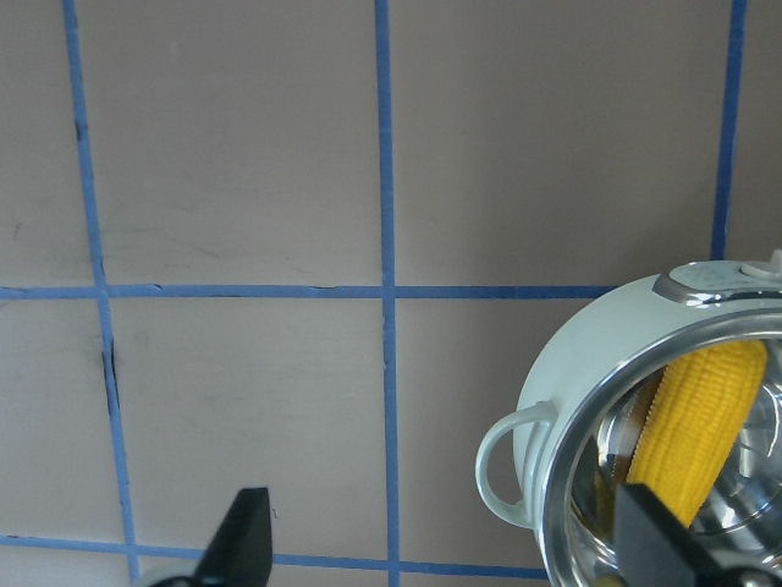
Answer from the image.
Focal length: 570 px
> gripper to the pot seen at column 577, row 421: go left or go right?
right
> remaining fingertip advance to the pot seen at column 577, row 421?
5.5in
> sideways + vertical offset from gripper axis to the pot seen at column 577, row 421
right: 3.4in and down: 1.0in
